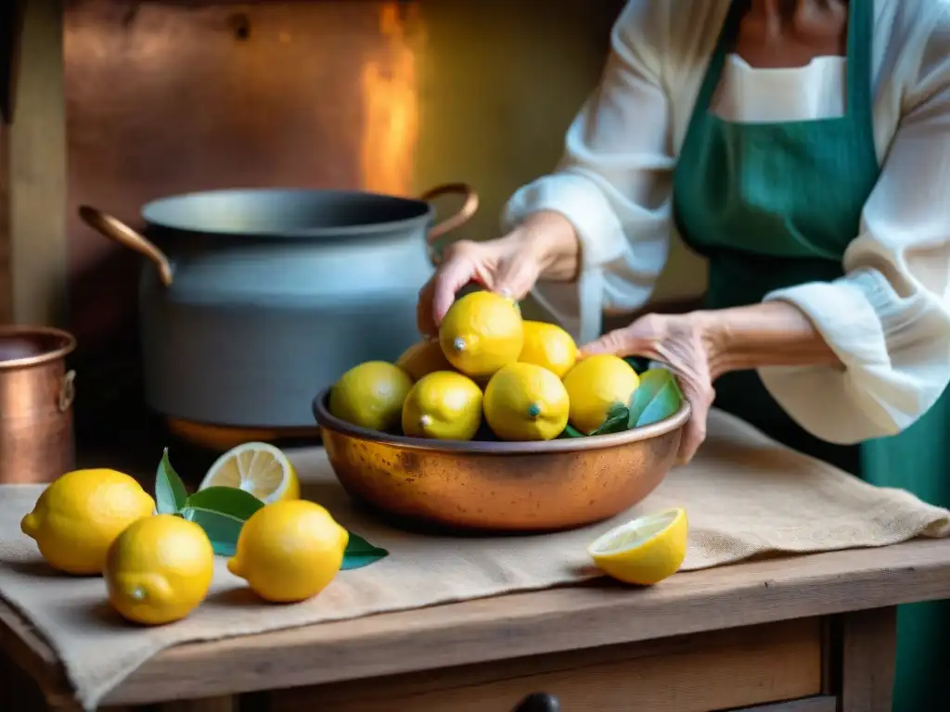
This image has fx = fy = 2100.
Of the large metal pot and the lemon at (84, 517), the one sitting further away is the large metal pot.
Width-wise, the lemon at (84, 517) comes in at 0.07m.
The estimated length of the large metal pot is 0.33m.
